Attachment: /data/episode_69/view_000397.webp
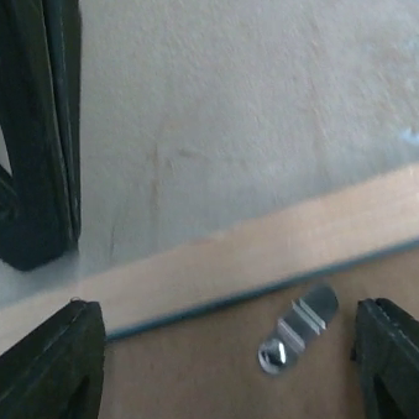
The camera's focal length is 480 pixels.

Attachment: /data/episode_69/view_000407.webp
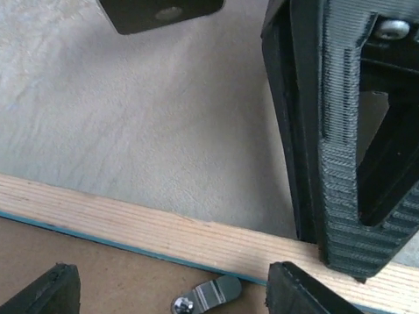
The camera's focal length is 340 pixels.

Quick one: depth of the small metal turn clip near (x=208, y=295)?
Approximately 111 millimeters.
